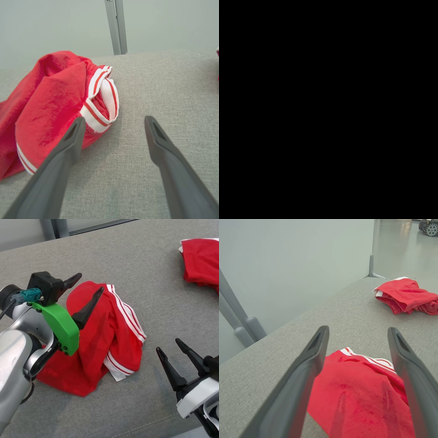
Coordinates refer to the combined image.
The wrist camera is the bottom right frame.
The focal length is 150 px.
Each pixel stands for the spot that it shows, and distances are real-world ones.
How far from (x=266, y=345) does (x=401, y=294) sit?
1.055 ft

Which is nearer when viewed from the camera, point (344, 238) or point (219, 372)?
point (219, 372)

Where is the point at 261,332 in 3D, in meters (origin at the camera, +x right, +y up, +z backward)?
(-0.278, -0.018, -0.672)

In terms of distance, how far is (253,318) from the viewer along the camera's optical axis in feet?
2.052

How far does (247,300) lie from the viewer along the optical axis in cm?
58.9

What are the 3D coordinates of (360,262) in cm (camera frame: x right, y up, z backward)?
(21.6, 45.6, -98.2)

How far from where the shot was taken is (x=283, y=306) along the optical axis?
709 millimetres

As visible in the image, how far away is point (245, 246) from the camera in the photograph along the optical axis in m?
0.507

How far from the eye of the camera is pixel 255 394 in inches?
10.04

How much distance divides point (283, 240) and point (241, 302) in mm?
278

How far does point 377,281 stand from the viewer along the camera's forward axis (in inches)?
19.97

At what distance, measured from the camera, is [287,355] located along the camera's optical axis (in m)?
0.306

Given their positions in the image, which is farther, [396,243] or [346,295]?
[396,243]

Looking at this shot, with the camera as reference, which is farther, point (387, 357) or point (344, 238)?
point (344, 238)

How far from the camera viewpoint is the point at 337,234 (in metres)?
0.747

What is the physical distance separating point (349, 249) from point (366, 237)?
0.188 m

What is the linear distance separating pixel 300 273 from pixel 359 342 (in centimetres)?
51.7
